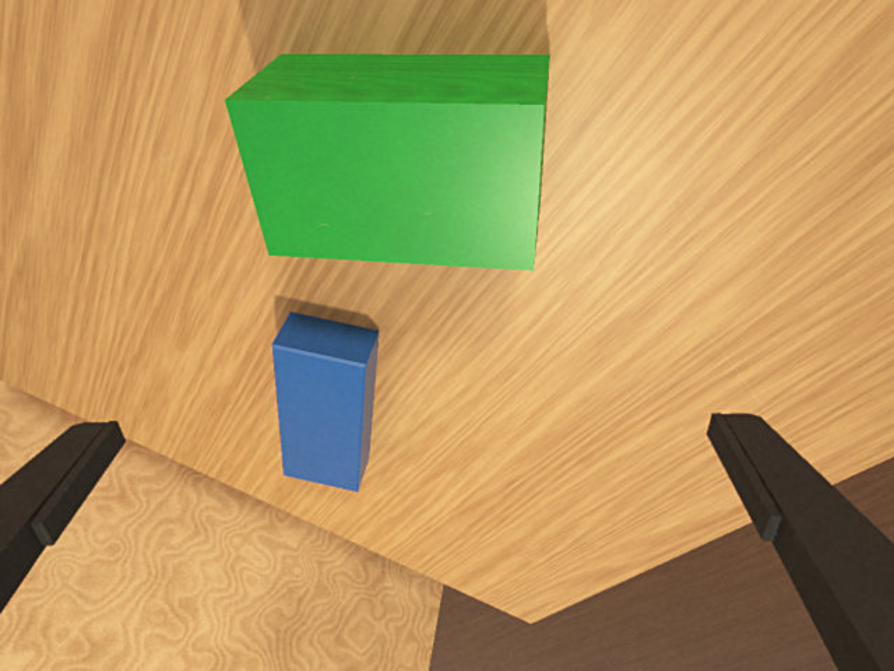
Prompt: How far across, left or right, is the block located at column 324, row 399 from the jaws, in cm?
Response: 6.0 to the left

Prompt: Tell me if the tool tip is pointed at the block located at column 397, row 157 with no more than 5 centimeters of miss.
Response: yes

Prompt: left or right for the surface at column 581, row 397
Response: right

